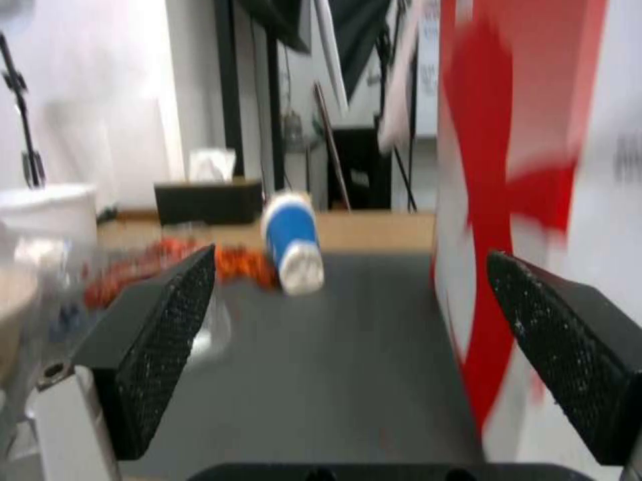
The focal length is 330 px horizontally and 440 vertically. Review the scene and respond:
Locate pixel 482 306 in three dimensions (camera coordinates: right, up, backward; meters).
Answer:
(0.111, -0.035, -0.221)

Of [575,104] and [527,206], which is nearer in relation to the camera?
[575,104]

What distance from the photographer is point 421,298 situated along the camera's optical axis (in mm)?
427

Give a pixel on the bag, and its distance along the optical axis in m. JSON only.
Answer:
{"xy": [529, 201], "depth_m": 0.165}

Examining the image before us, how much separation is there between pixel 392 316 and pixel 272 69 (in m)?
1.11

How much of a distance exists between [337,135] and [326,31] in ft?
5.28

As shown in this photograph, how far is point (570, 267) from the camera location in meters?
0.15

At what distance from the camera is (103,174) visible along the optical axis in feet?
2.89

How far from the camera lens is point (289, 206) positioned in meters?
0.51

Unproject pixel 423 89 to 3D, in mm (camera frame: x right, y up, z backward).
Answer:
(752, 826, -2355)

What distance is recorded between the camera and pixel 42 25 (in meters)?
0.81

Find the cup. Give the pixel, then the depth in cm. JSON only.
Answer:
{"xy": [293, 243], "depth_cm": 45.1}

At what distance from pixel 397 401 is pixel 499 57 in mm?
211

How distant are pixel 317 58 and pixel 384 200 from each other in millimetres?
1073

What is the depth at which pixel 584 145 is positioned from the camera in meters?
0.14

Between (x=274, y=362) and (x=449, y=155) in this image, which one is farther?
(x=274, y=362)

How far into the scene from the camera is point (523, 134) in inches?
6.56

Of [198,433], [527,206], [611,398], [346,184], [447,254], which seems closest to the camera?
[611,398]

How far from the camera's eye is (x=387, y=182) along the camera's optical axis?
7.701 ft
